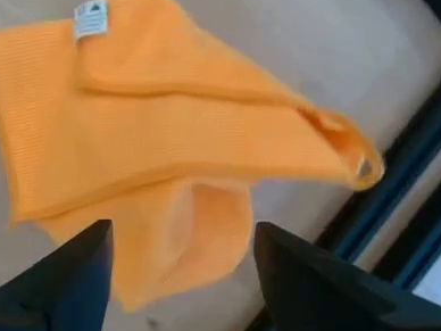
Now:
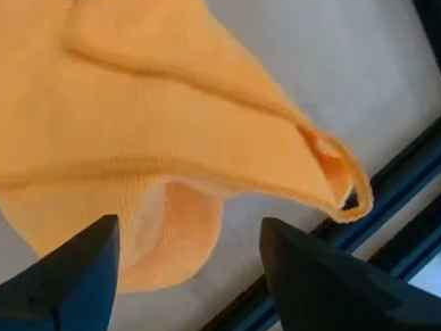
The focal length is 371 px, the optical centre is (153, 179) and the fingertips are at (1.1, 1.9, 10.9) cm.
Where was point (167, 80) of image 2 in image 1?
[171, 96]
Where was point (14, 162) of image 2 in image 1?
[56, 194]
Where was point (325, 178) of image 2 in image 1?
[335, 151]
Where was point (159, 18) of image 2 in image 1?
[153, 44]
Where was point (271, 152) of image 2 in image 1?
[277, 139]
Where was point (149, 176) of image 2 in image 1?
[171, 184]
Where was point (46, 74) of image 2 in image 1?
[66, 114]
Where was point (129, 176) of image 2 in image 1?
[154, 187]
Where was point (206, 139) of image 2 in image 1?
[215, 140]
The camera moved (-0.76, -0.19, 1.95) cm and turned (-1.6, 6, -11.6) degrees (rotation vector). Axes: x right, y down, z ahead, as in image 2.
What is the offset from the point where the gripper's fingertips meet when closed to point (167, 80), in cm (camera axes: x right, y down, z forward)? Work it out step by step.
Match in image 1: (171, 96)
Lens distortion: small
With the camera's turn undone = (171, 96) rotated by (1.6, -6, 11.6) degrees = (150, 87)
Parallax in x = 150 - 167 = -17 px
Pixels from centre = 150 - 153 = -3 px
Depth = (focal length * move right - pixels from centre * move ahead) / parallax = (371 * (-0.76) - (-3) * 1.95) / (-17) = (-281.96 - (-5.85)) / (-17) = -276.11 / (-17) = 16.2 cm
Right of the camera = (x - centre x) * depth / focal length = (167 - 153) * 16.2 / 371 = 0.6 cm
Down from the camera = (y - centre y) * depth / focal length = (80 - 179) * 16.2 / 371 = -4.3 cm
Offset = (right, down, depth) - fingertips = (0.6, -4.3, 16.2) - (1.1, 1.9, 10.9) = (-0.5, -6.2, 5.3) cm
Between the fingers? no
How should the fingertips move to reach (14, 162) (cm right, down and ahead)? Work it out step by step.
Match in image 1: (56, 194)
Lens distortion: small
With the camera's turn undone = (56, 194) rotated by (1.6, -6, 11.6) degrees = (13, 160)
Parallax in y = 160 - 162 = -2 px, too small to triangulate
Depth by eye: about 16.2 cm
Right of the camera = (x - centre x) * depth / focal length = (14 - 153) * 16.2 / 371 = -6.1 cm
Down from the camera = (y - centre y) * depth / focal length = (162 - 179) * 16.2 / 371 = -0.7 cm
Offset = (right, down, depth) - fingertips = (-6.1, -0.7, 16.2) - (1.1, 1.9, 10.9) = (-7.2, -2.6, 5.3) cm
Between the fingers? no
